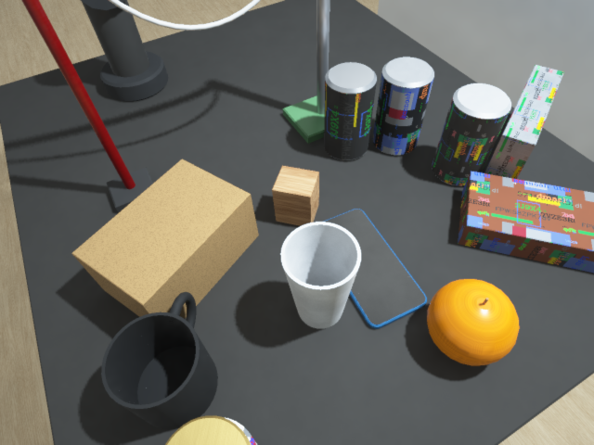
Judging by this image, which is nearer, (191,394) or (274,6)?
(191,394)

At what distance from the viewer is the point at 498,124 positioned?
0.48m

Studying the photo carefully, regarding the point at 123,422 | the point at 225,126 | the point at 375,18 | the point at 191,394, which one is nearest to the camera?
the point at 191,394

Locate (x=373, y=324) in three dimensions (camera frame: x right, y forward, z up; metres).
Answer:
(0.082, 0.437, -0.110)

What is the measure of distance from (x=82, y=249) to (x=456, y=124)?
44.4cm

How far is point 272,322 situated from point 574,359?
12.31 inches

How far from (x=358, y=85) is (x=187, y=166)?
23.3 centimetres

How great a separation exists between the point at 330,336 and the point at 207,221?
181mm

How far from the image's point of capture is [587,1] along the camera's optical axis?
63.3 cm

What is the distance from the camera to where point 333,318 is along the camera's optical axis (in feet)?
1.39

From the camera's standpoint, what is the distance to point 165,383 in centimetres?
41.2

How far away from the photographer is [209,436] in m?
0.28

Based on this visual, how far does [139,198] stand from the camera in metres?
0.46

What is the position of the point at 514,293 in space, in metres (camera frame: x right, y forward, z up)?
(0.246, 0.460, -0.080)

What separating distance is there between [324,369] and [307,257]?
0.12m

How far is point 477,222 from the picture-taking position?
1.555ft

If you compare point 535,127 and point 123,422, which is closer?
point 123,422

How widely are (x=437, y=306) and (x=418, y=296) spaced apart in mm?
61

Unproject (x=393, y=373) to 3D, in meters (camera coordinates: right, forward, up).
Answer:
(0.097, 0.413, -0.153)

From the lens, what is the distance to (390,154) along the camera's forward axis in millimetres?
597

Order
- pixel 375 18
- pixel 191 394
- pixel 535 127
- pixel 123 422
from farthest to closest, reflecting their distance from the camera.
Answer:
pixel 375 18 → pixel 535 127 → pixel 123 422 → pixel 191 394

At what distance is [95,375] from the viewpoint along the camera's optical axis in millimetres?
424

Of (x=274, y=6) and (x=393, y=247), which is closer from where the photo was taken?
(x=393, y=247)
